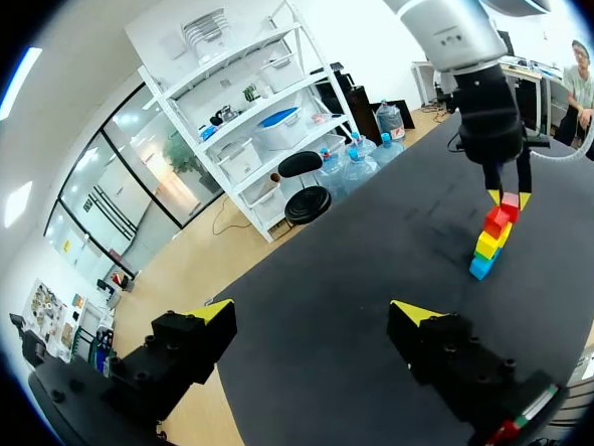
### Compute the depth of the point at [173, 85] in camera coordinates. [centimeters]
It's 124.5 centimeters away.

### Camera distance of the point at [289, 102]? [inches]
Around 68.1 inches.

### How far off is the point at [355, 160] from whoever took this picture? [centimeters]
The point at [355, 160] sits about 129.7 centimeters away.

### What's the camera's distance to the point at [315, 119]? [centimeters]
It's about 166.7 centimeters away.

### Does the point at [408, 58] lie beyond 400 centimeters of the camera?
No

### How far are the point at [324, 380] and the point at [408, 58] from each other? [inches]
My estimate is 122.8 inches.

